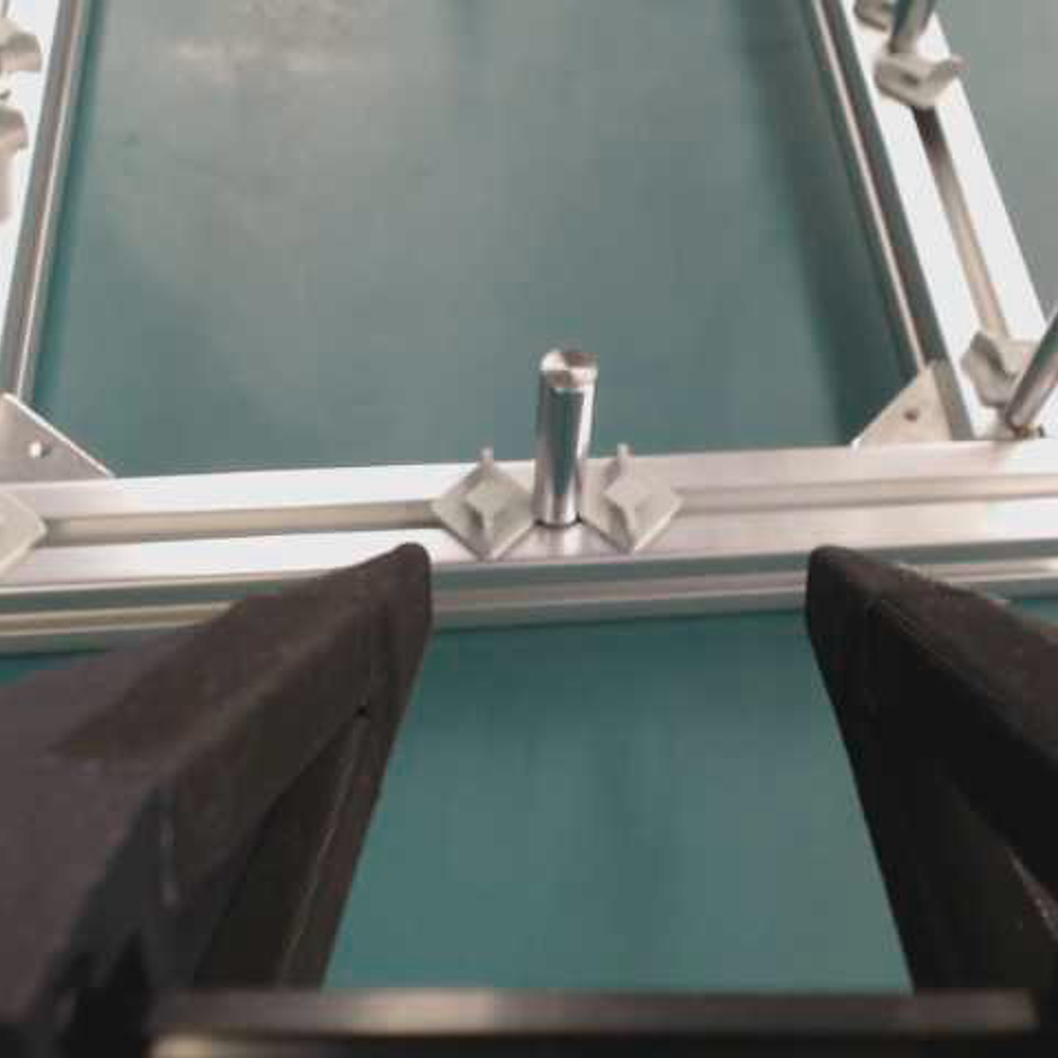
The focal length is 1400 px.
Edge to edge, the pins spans 1.1 centimeters.
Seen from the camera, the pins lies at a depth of 30.0 centimeters.
